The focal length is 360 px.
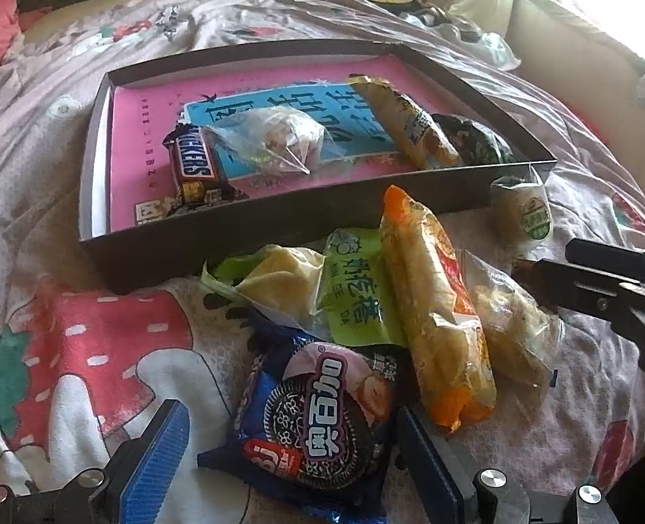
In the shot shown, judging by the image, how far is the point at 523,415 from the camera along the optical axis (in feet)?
0.439

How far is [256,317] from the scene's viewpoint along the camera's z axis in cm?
13.6

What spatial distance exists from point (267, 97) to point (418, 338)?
0.768ft

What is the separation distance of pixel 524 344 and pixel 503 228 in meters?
0.092

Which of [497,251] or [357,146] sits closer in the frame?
[497,251]

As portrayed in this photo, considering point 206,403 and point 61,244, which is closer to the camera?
point 206,403

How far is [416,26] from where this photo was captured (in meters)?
0.545

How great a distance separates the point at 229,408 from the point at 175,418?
2.9 cm

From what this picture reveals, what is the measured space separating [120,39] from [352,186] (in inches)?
19.67

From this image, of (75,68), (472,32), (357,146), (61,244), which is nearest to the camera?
(61,244)

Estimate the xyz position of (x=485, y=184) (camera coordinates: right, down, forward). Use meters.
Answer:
(0.099, -0.049, 0.199)

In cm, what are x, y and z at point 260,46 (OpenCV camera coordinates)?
(-5.4, -20.9, 29.5)

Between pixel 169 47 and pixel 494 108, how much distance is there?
38.0 centimetres

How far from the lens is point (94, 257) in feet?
0.418

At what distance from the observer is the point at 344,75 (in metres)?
0.315

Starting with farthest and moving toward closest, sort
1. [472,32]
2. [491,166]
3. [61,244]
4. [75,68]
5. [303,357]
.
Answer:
[472,32]
[75,68]
[491,166]
[61,244]
[303,357]

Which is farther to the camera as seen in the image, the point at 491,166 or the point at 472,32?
the point at 472,32

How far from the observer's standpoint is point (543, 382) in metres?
0.130

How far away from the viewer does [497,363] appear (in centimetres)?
13.7

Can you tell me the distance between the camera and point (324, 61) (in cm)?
32.6

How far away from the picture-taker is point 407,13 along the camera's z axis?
1.300 meters

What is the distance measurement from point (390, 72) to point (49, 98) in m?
0.345

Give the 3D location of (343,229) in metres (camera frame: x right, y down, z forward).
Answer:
(0.010, -0.016, 0.176)
